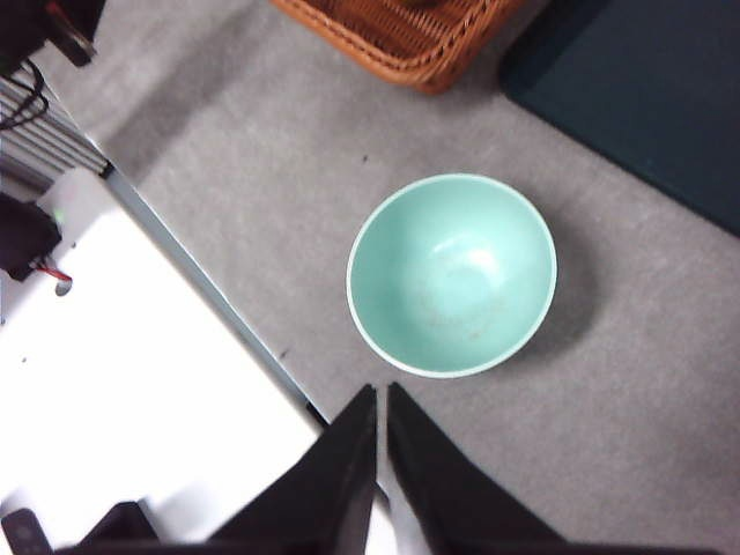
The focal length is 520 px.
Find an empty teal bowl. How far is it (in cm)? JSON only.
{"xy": [451, 274], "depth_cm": 35.2}
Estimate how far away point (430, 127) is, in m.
0.392
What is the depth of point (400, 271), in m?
0.348
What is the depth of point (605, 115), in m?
0.347
